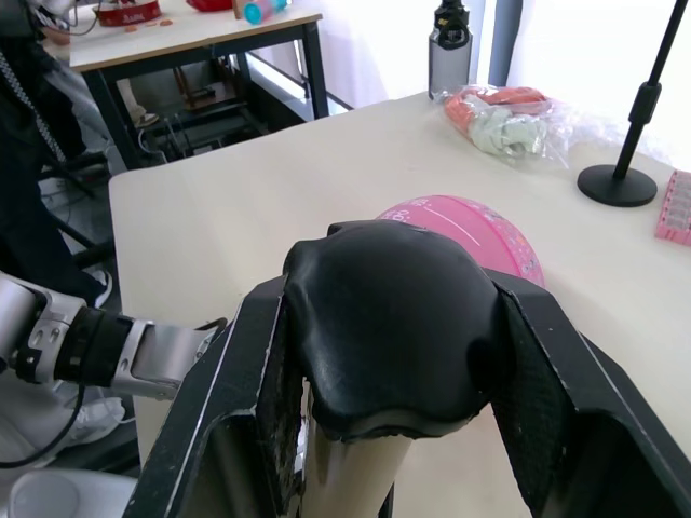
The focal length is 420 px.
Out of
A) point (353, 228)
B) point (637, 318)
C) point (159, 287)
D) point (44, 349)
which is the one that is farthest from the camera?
point (159, 287)

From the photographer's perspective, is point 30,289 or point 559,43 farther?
point 559,43

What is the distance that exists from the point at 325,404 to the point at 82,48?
1740 mm

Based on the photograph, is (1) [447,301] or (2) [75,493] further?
(2) [75,493]

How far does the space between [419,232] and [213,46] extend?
150.8cm

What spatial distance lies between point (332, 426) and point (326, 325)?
0.016 metres

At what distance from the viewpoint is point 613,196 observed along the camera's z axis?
0.575 metres

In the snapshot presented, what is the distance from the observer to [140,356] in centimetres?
33.3

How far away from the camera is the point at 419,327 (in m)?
0.068

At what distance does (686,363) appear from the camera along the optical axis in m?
0.392

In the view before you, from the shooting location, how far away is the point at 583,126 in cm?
63.2

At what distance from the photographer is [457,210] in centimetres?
34.2

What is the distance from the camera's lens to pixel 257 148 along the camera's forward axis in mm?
815

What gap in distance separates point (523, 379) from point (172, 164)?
843 mm

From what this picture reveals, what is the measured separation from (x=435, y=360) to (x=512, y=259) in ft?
0.896

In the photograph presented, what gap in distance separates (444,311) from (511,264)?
0.266 m

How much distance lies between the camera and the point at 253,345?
0.216ft

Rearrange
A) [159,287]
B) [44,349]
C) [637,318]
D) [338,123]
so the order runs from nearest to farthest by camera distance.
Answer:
[44,349], [637,318], [159,287], [338,123]

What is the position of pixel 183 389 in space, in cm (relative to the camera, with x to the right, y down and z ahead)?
(-2.4, 2.0, 6.1)

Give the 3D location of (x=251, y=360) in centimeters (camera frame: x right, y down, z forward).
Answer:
(-1.4, 1.6, 6.3)

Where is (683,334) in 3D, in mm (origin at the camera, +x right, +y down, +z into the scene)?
(338, 78, 415)

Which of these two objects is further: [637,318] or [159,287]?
[159,287]

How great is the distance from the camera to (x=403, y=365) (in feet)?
0.215
